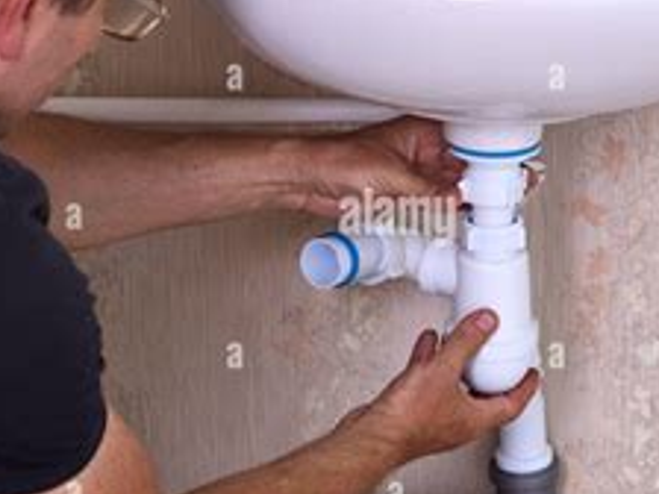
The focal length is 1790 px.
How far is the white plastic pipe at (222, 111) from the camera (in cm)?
151.4
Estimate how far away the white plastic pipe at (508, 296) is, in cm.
136.9
